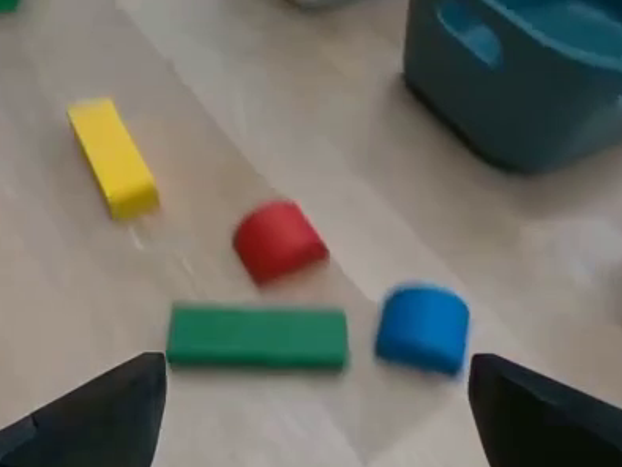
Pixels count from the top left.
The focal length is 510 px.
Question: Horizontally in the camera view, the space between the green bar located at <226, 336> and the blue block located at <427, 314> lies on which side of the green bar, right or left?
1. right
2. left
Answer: 1. right

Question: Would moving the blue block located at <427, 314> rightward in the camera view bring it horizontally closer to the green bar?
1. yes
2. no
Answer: 2. no

